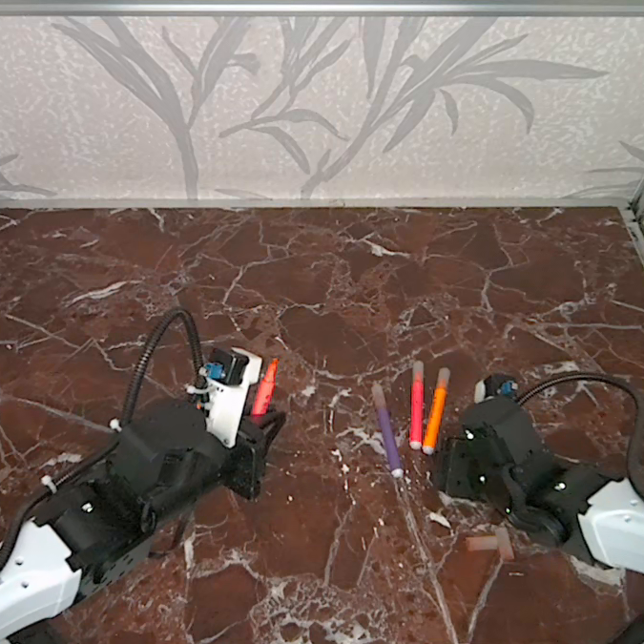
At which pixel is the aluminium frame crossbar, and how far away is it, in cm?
(275, 2), 97.1 cm
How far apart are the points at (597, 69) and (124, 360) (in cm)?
84.8
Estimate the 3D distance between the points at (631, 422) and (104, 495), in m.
0.73
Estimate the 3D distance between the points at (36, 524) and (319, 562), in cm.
40.4
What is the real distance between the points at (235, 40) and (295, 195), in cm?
33.0
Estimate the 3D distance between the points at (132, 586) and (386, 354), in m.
0.47
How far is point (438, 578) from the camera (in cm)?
84.1
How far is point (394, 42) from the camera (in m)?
1.05
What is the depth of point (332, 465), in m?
0.94
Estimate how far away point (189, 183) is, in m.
1.25
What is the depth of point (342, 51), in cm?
106.2
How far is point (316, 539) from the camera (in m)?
0.87
